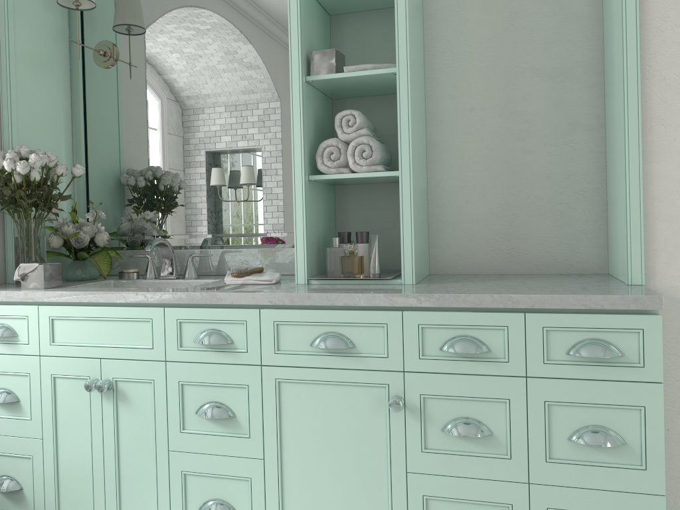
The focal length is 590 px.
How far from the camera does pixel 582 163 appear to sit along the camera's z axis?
8.34ft

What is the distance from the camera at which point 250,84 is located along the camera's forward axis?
2.96 m

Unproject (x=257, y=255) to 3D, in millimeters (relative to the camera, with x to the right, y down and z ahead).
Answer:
(-411, 126, 2949)

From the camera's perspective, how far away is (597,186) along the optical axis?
2.53m

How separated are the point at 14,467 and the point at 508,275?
2278 millimetres

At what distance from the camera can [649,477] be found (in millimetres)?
1835

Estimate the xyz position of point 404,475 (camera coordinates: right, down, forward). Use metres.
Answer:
(0.23, 0.85, 2.05)

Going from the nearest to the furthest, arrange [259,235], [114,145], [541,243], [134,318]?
[134,318] < [541,243] < [259,235] < [114,145]

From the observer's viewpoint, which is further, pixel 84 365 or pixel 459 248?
pixel 459 248

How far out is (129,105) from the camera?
3.15 m

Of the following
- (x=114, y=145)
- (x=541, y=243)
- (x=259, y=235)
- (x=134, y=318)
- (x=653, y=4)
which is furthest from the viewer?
(x=114, y=145)

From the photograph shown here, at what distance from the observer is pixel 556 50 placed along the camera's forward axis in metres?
2.56

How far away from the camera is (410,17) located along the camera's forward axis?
234 centimetres

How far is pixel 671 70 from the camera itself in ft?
6.78

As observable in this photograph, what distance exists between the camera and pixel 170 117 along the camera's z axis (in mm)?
3086

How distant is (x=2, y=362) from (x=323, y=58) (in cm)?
188

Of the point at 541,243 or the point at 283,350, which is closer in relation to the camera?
the point at 283,350

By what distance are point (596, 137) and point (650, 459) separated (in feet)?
4.32

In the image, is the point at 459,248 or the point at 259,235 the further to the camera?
the point at 259,235

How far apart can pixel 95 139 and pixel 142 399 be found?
5.12 ft

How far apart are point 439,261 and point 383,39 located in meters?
1.08

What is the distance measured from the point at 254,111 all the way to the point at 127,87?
751 millimetres

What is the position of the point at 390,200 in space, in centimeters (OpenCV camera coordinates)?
(24, -14, 278)
